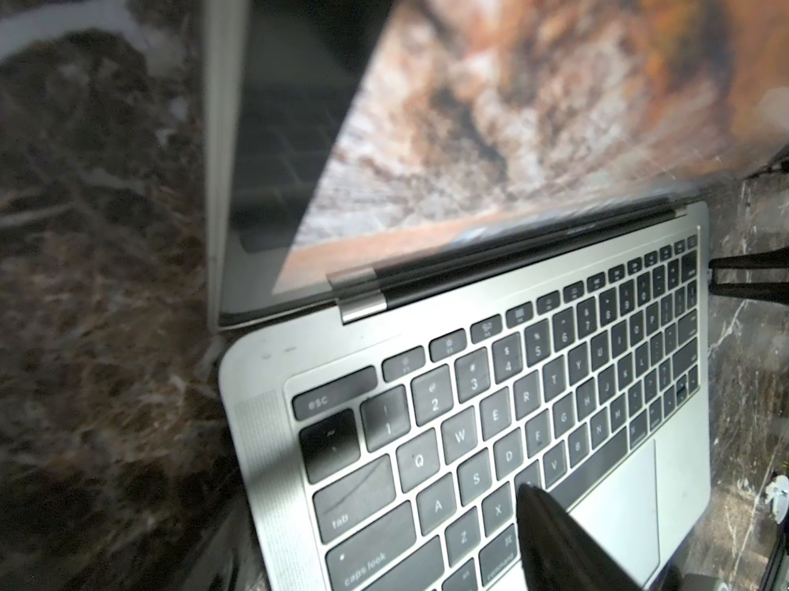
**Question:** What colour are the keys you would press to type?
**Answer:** The keys are black.

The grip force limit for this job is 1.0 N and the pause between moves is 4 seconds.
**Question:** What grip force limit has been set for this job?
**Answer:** The grip force limit is 1.0 N.

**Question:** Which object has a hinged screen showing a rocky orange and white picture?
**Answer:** It is an open laptop.

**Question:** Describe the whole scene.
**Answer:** An open silver laptop with dark keys sits on a dark, marbled surface, its screen lit with a rocky picture. Dark gripper-like shapes reach in from the bottom edge, and another dark, pronged object is by the laptop's far side.

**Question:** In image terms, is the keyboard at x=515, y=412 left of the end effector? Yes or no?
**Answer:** no

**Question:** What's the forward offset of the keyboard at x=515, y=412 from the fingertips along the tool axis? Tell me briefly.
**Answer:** 1.9in along the approach axis.

